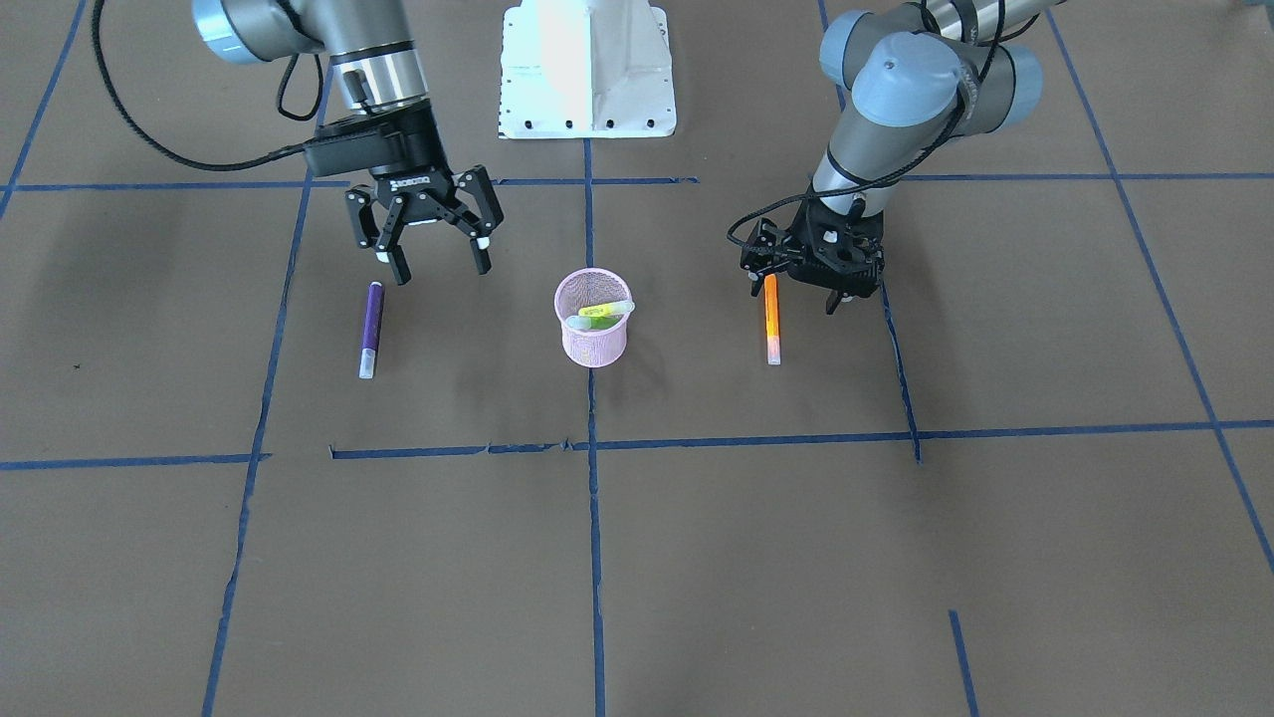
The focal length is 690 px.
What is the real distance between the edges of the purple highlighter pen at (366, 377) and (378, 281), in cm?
13.2
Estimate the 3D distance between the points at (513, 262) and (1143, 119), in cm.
101.1
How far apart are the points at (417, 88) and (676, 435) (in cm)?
47.3
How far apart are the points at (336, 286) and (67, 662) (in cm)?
49.8
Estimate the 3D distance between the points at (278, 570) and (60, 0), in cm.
99.3
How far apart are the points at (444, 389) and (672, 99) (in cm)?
56.4
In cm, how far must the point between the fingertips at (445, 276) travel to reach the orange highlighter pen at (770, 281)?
43.6
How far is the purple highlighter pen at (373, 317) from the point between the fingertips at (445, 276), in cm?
21.7
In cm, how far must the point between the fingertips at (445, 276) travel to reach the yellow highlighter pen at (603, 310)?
19.9
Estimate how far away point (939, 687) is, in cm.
73.0
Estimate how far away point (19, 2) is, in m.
1.073
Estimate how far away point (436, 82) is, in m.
1.061
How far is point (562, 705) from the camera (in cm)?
71.9
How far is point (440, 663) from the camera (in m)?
0.731
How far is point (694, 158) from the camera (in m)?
1.019
